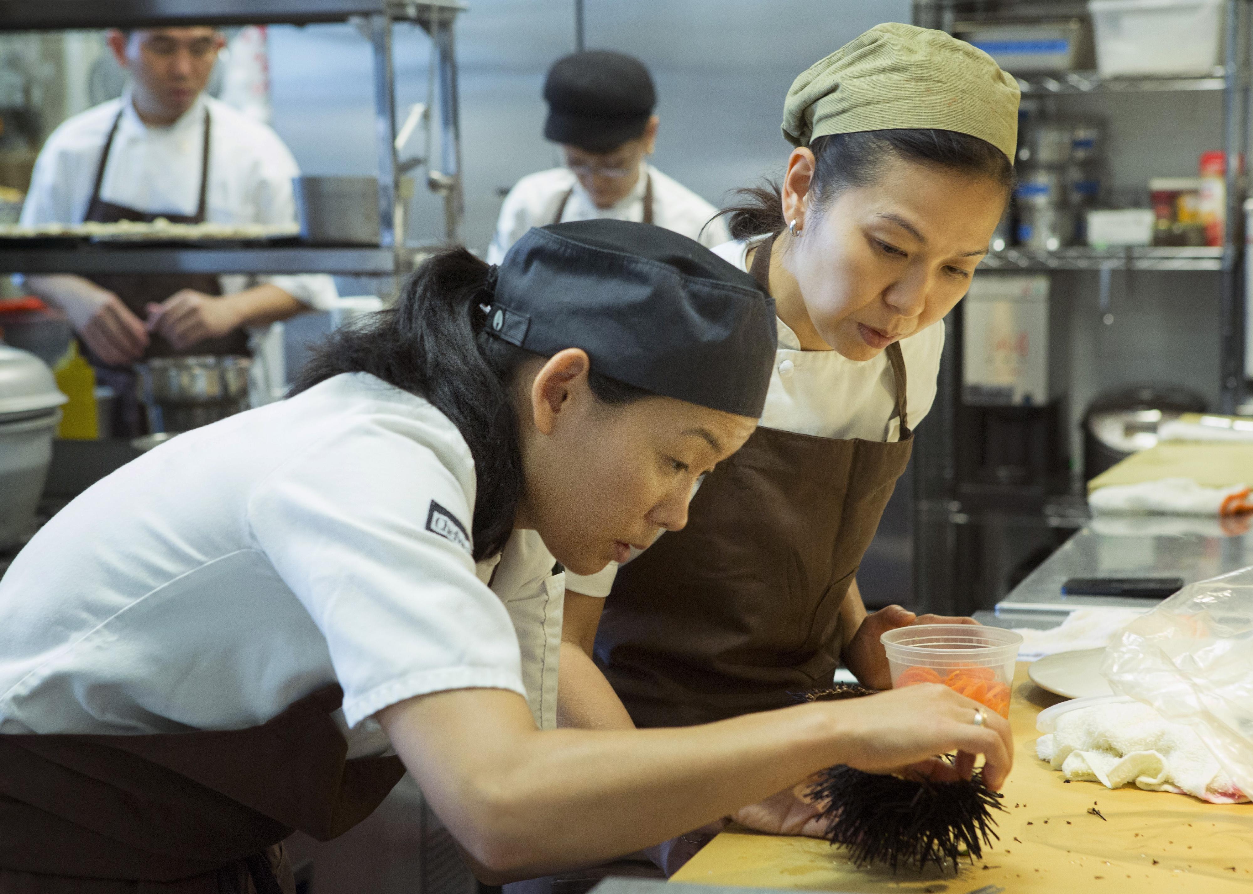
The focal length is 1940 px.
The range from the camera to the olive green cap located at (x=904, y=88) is 1.7 m.
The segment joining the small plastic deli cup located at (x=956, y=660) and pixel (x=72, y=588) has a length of 0.7 m.
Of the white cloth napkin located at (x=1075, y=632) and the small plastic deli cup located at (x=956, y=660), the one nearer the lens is the small plastic deli cup.
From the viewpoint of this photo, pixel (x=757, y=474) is 1.9 m away.
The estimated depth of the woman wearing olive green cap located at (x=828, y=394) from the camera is 1.9 m.
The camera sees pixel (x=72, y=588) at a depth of 1.5 m.
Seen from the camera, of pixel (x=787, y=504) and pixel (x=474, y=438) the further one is pixel (x=787, y=504).
